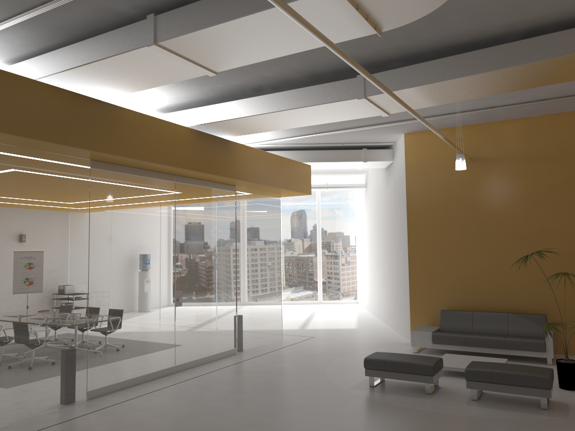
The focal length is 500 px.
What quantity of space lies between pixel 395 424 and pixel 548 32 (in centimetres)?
491

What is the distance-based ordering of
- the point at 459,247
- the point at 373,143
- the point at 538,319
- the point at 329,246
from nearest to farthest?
the point at 538,319 < the point at 459,247 < the point at 373,143 < the point at 329,246

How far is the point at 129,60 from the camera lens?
5534 mm

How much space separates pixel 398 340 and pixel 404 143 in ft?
14.1

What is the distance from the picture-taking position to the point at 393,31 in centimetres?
581

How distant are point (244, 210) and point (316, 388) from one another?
13.7 feet

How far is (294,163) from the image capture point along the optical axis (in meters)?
11.0

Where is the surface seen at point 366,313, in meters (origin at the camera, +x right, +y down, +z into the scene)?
(2.48, 3.08, 15.65)

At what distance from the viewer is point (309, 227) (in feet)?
61.7

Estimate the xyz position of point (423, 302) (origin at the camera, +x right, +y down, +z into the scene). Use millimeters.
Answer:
(2861, 1823, 10464)

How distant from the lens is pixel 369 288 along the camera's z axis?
16.0 meters

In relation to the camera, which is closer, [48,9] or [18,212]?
[48,9]

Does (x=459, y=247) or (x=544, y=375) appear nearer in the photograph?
(x=544, y=375)

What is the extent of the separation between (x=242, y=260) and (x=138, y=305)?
2.79 m

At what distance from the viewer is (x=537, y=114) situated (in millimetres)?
9458

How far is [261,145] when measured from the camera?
11742mm

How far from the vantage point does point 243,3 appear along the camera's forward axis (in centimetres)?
456

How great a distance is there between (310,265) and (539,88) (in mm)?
11892

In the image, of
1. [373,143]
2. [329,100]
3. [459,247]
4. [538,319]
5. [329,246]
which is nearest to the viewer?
[329,100]

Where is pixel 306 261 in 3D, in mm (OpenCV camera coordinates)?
(707, 1720, 18720)

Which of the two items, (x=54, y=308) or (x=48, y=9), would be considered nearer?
(x=48, y=9)

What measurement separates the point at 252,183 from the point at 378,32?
5096 millimetres

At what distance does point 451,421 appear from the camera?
5672 millimetres
